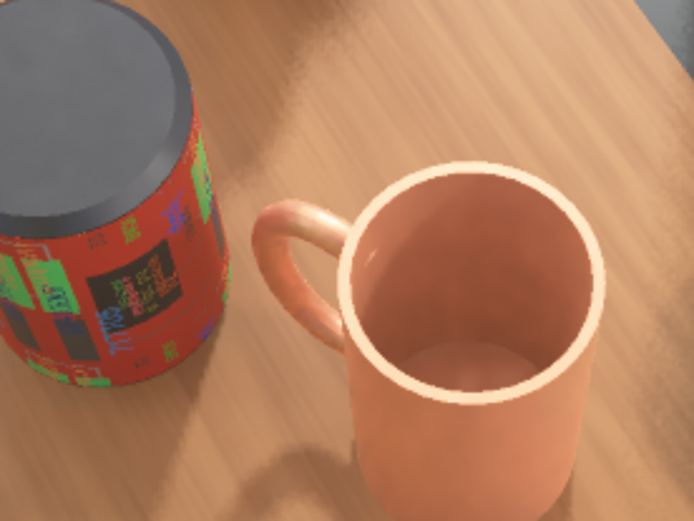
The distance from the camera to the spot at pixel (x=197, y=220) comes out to fifty-four centimetres.
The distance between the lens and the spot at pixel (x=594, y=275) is forty-eight centimetres.
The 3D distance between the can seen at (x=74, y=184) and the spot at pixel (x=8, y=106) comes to three centimetres.
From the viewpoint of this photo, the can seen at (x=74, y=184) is fifty centimetres away.
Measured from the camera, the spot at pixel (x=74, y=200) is fifty centimetres away.
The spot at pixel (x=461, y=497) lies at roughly fifty-three centimetres from the camera.
